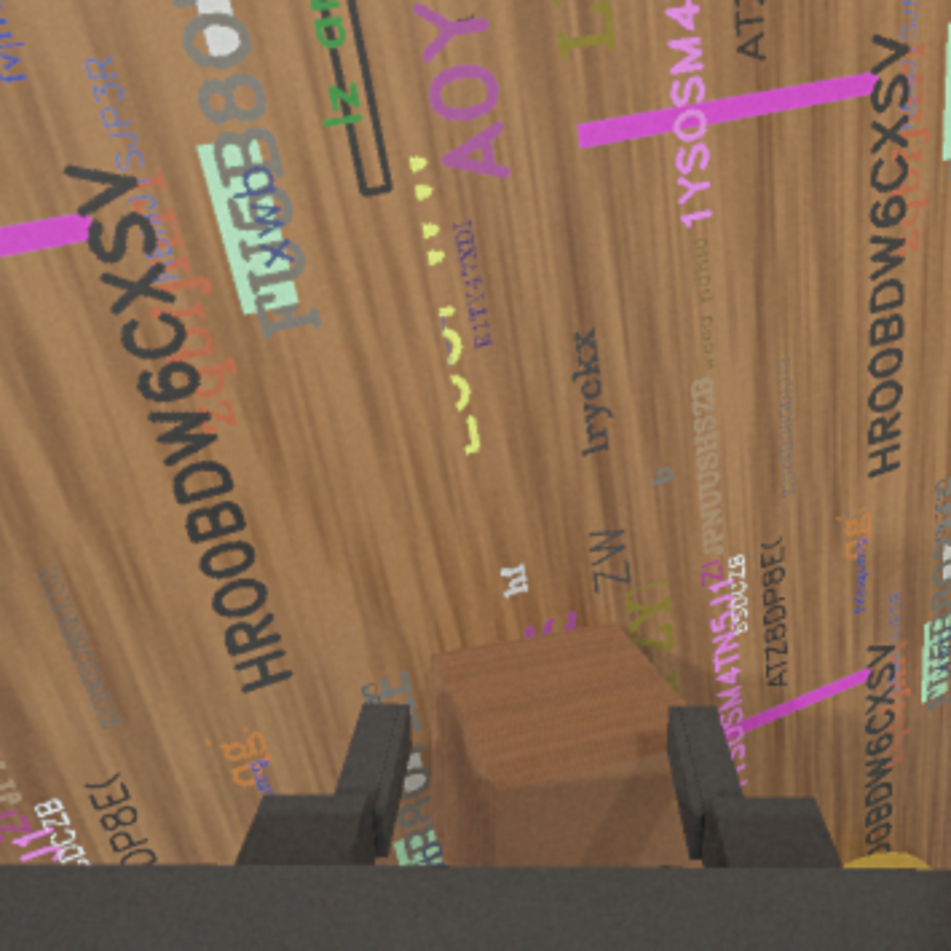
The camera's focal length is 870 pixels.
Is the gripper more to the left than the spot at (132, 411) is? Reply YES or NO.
NO
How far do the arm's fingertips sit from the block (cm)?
About 0.6 cm
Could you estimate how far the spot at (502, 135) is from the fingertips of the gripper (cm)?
About 11.8 cm
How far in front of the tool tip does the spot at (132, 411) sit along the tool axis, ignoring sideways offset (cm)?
About 1.1 cm
